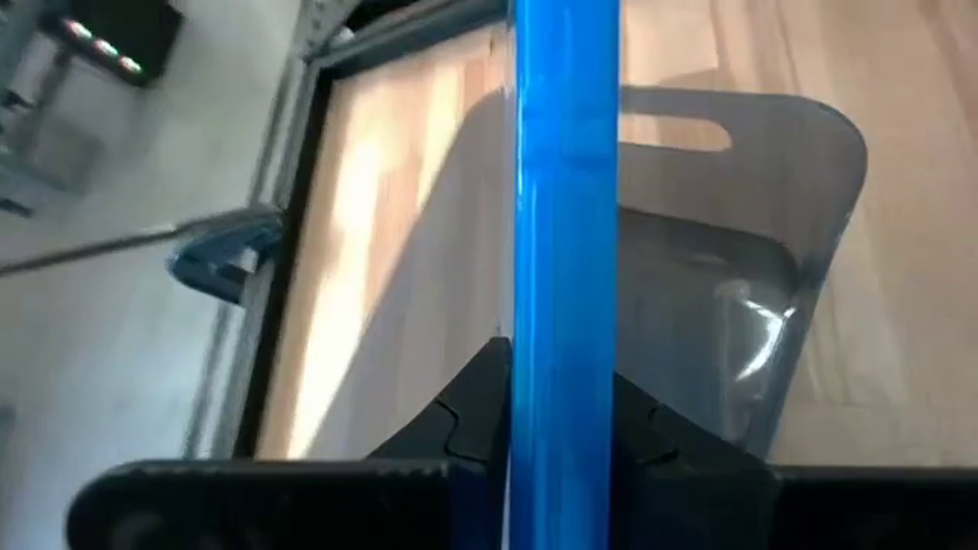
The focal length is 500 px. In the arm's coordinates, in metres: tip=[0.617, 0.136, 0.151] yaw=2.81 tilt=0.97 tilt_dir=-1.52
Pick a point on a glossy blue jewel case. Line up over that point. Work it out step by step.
Glossy blue jewel case: at (566, 229)
Where the gripper would land: (657, 455)
Gap right in the image ≈ 0.024 m (measured parallel to the ground, though from here the point appears left of the landing spot)
Gap up in the image ≈ 0.001 m
Image right, in the arm's axes = (cos(yaw), sin(yaw)) = (cos(2.81), sin(2.81)) = (-0.946, 0.326)
Image up, in the arm's axes = (-sin(yaw), cos(yaw)) = (-0.326, -0.946)
Move = gap right · image right + gap up · image up = 0.024 · (-0.946, 0.326) + 0.001 · (-0.326, -0.946) = (-0.023, 0.007) m
New position = tip + move = (0.617, 0.136) + (-0.023, 0.007) = (0.594, 0.143) m
Distance to move = √((-0.023)² + 0.007²) = 0.024 m
Lined up already (within 0.02 m)? 0.024 ≥ 0.02, so no
